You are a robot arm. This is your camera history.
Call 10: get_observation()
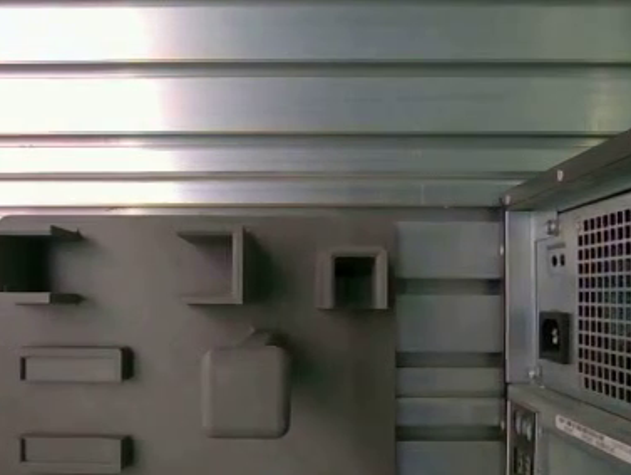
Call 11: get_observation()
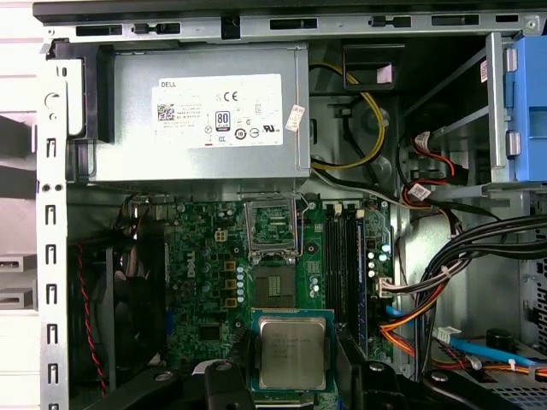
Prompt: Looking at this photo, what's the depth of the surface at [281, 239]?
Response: 0.338 metres

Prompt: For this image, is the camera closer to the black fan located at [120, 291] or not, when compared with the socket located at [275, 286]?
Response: Yes

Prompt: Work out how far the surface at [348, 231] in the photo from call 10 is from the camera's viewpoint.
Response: 0.363 metres

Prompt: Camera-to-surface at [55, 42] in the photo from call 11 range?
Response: 0.196 metres

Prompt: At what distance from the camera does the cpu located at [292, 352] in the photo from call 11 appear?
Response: 0.151 metres

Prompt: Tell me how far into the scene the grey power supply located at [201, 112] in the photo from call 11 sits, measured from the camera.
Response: 0.201 metres

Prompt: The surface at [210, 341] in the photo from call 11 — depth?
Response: 0.340 metres

